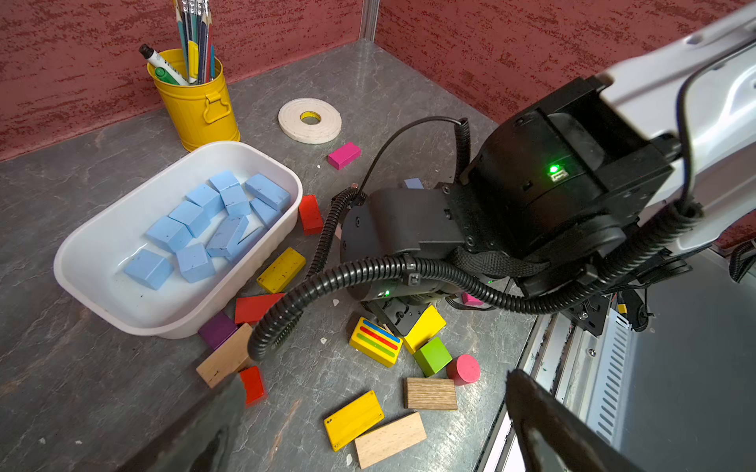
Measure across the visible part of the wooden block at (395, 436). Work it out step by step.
Actual span ~ 7.4 cm
Edges: (357, 454), (422, 424)
Span in the image = sqrt((422 - 357)**2 + (454 - 424)**2) = 72 px
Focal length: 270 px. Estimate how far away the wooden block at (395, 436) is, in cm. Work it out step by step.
Distance from the camera = focal length * actual span / span in the image = 270 * 7.4 / 72 = 27.8 cm
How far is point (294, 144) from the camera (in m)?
0.499
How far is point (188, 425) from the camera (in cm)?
7.0
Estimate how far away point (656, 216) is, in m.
0.117
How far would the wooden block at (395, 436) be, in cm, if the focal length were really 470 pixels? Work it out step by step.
Distance from the camera = focal length * actual span / span in the image = 470 * 7.4 / 72 = 48.3 cm
